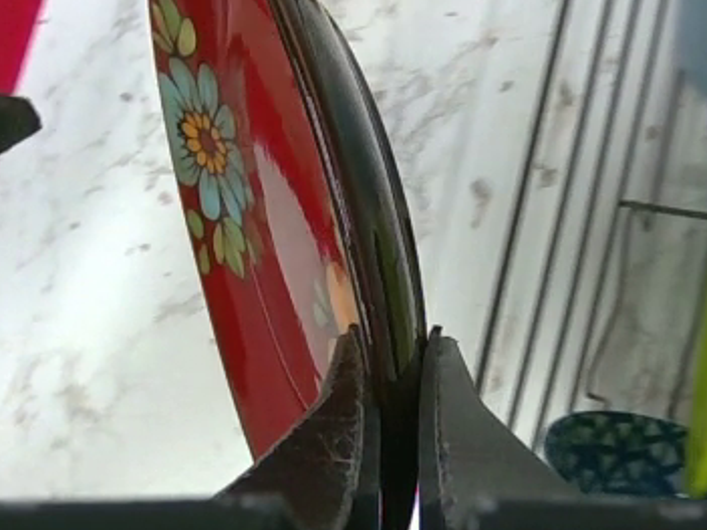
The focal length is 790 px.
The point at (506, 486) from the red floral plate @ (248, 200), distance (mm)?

141 mm.

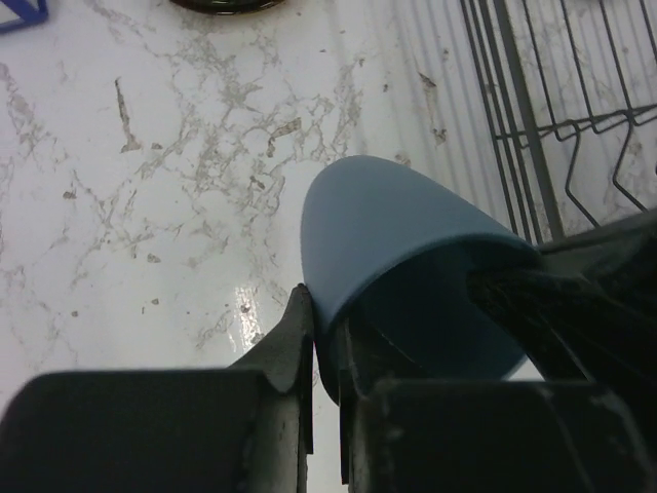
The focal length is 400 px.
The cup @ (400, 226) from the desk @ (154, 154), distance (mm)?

265 mm.

